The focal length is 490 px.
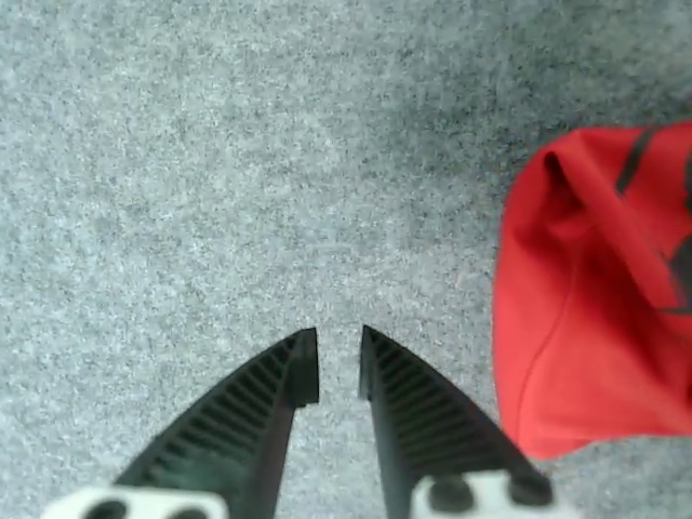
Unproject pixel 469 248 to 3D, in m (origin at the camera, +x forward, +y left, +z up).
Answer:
(0.191, -0.049, 0.005)

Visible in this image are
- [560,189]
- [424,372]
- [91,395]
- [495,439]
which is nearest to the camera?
[495,439]

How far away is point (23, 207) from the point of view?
0.215 metres

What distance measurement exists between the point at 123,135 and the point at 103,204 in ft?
0.102

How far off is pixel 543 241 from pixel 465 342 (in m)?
0.053

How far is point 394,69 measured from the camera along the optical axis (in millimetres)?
181

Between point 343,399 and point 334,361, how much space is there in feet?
0.059

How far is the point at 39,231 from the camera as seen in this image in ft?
0.708

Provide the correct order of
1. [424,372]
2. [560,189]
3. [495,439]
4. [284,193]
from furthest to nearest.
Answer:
[284,193] → [560,189] → [424,372] → [495,439]

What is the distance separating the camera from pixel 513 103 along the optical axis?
17.7cm

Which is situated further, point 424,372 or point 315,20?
point 315,20

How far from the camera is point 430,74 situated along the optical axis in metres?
0.179

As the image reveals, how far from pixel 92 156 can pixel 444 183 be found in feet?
0.479

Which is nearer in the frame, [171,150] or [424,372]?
[424,372]

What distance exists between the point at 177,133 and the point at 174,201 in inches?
1.09

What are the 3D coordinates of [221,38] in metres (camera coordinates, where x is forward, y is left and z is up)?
(0.188, 0.047, 0.085)

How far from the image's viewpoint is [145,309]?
0.218 metres

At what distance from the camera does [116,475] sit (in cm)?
24.1

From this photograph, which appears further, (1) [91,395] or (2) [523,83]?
(1) [91,395]

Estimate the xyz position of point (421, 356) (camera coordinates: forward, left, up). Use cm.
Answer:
(20.4, -3.2, -4.0)

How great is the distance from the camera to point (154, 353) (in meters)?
0.222

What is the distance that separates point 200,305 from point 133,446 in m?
0.082

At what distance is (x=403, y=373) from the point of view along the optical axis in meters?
0.112
